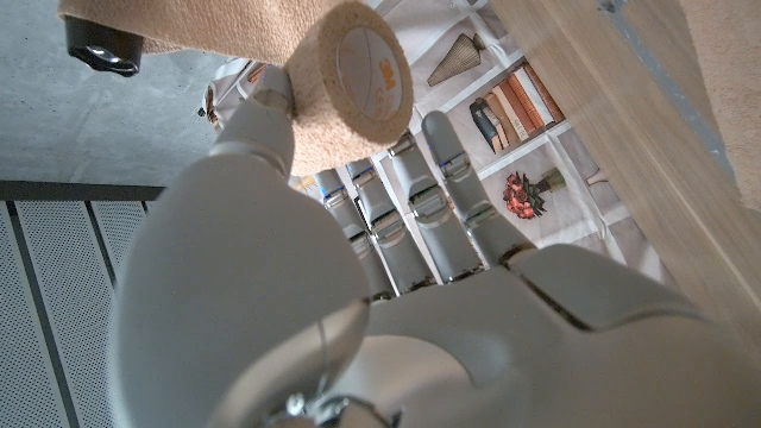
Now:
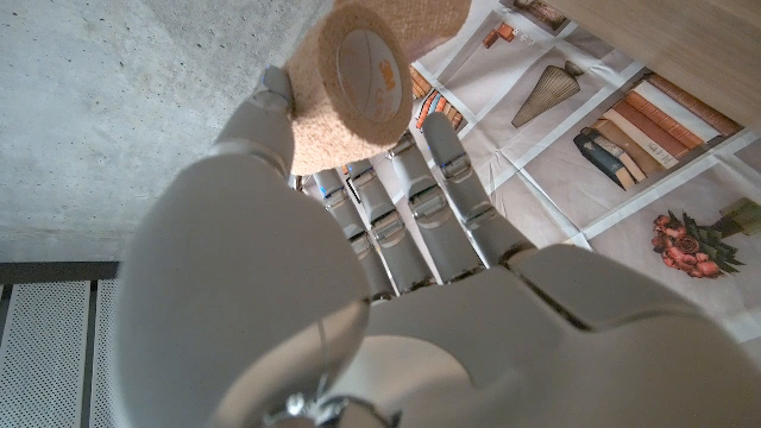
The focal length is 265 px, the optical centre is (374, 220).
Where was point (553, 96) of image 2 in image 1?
[461, 64]
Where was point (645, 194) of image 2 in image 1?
[506, 157]
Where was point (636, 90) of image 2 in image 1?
[516, 74]
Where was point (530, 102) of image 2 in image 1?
[444, 65]
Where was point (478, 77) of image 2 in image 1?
[405, 27]
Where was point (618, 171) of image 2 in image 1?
[493, 138]
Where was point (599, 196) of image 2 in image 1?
[479, 156]
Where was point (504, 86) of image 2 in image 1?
[426, 43]
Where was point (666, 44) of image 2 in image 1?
[535, 43]
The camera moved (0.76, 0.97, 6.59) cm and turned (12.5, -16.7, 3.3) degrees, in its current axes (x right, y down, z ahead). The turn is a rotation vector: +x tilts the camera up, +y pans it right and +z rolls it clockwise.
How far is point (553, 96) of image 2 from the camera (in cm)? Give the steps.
Same point in image 1: (461, 64)
Lens distortion: small, but non-square pixels can throw off triangulation
Estimated depth ≈ 52.8 cm
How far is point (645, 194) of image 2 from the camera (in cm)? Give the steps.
Same point in image 1: (506, 157)
Lens distortion: small
Corrected for the turn = (506, 157) rotated by (-12.5, 16.7, -3.3) degrees = (612, 198)
Shift in x = 612 − 645 = -33 px
Pixels from centre = 612 − 374 = 238 px
Depth = (focal length × move right − pixels from centre × move ahead) / shift = (265 × 0.76 − 238 × 6.59) / (-33) = (201.4 − 1568.42) / (-33) = -1367.02 / (-33) = 41.4 cm
